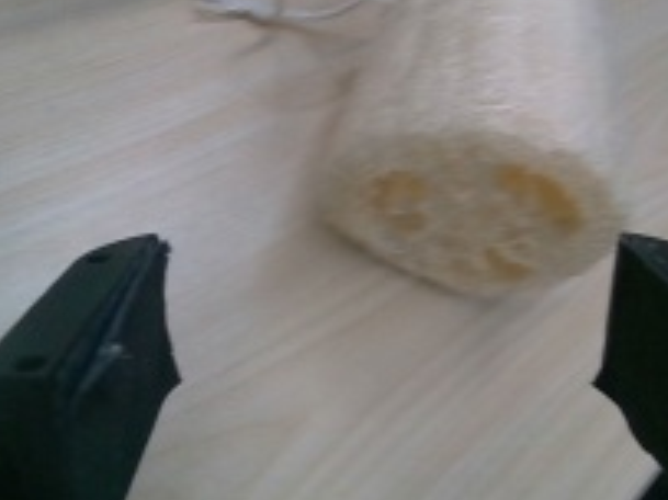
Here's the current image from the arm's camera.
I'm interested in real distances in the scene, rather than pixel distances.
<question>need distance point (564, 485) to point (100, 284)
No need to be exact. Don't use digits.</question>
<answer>Fourteen centimetres</answer>
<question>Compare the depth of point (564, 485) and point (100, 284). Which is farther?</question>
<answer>Point (564, 485)</answer>
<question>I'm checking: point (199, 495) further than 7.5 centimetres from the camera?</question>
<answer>Yes</answer>
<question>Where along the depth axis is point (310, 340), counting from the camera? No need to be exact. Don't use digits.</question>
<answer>Seventeen centimetres</answer>
